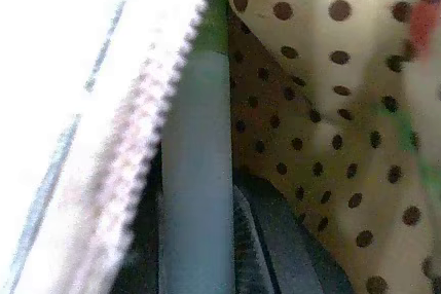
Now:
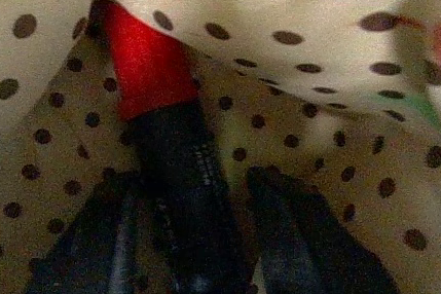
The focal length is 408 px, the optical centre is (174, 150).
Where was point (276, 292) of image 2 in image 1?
on the gripper
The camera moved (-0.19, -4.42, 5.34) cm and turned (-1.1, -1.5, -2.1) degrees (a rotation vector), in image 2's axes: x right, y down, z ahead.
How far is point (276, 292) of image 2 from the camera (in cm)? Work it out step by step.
Match in image 1: it moves with the camera, so can't triangulate
Estimated depth ≈ 8.0 cm
